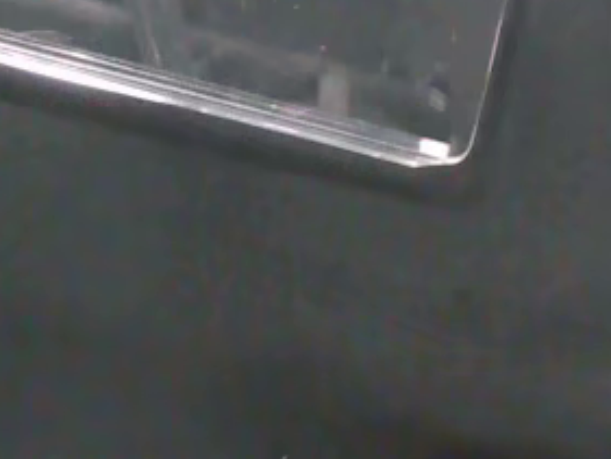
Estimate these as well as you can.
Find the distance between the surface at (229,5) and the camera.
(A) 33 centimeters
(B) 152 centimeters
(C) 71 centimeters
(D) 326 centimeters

(A) 33 centimeters

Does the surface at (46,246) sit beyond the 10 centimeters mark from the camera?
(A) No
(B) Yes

(B) Yes

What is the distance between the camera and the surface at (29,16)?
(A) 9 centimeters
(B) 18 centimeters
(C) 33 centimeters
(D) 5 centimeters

(C) 33 centimeters

